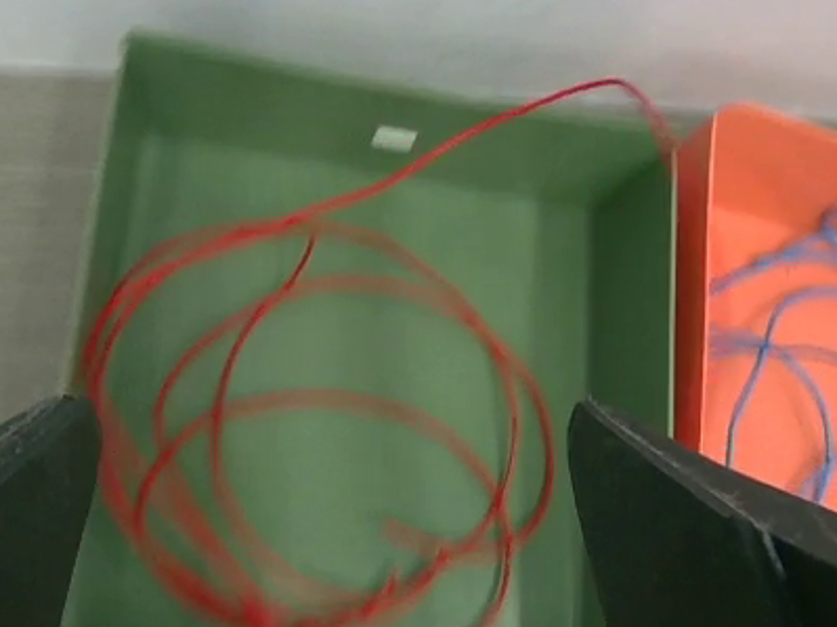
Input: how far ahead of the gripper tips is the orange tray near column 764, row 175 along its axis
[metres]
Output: approx. 0.158 m
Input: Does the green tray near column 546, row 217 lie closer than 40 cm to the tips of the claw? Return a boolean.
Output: true
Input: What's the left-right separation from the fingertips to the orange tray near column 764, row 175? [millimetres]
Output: right 162 mm
